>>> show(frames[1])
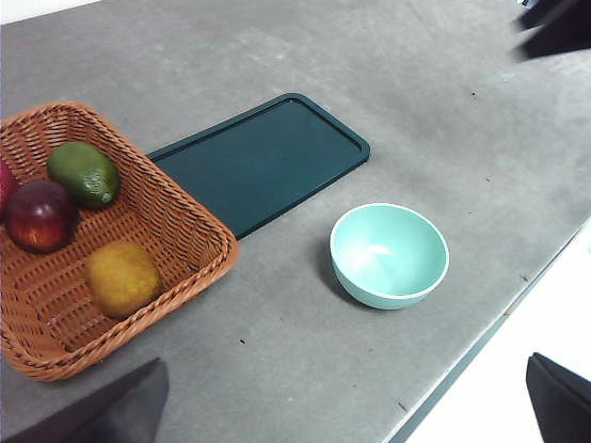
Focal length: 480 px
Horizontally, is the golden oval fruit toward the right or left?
left
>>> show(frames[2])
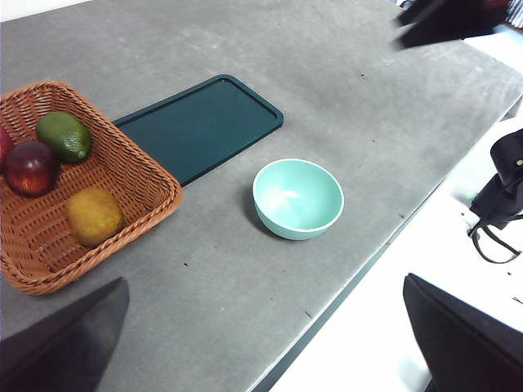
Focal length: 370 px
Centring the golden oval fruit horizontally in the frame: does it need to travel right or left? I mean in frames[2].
right
